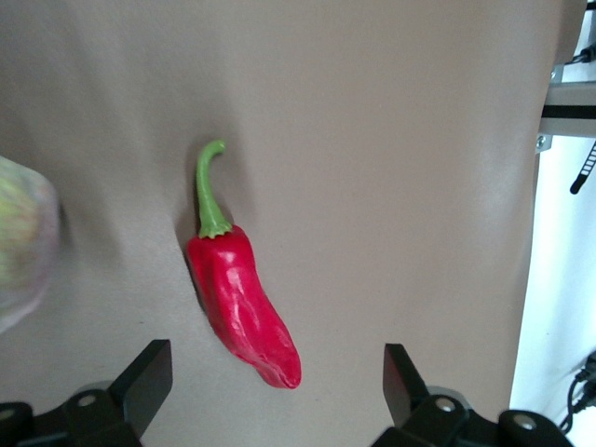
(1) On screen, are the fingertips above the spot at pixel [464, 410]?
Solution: Yes.
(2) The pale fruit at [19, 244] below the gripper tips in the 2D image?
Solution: No.
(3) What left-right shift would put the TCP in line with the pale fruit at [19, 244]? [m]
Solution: 0.076 m left.
